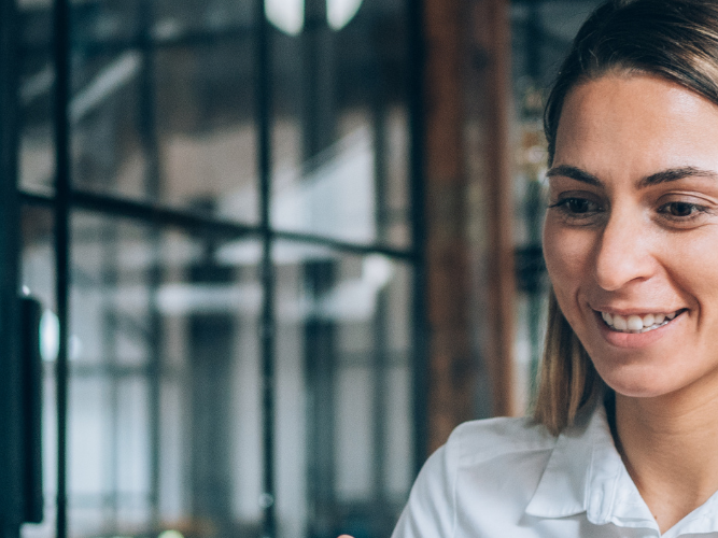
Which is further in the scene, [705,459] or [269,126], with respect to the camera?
[269,126]

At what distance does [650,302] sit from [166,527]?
7.53 meters

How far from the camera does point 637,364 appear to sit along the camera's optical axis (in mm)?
1221

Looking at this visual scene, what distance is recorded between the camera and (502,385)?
4714mm

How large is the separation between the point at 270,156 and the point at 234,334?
12.6ft

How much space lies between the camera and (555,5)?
5502mm

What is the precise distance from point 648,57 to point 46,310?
1.70m

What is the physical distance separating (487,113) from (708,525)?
3.47 metres

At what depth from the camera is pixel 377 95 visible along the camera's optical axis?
187 inches

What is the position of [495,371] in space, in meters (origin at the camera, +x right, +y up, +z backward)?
(0.45, -0.34, -4.68)

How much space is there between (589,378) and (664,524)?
18cm

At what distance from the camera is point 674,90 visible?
3.94 ft

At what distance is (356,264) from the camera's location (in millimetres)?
4465

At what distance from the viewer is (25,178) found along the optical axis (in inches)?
98.2

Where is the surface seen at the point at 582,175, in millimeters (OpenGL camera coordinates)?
(190, 79, -1220)

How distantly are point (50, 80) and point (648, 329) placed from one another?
184 centimetres

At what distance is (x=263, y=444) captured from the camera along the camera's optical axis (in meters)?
3.94

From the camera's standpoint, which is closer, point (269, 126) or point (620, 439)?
point (620, 439)

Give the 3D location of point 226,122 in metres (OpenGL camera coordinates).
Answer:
(-0.50, 0.55, -5.40)

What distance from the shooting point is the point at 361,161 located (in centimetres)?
469
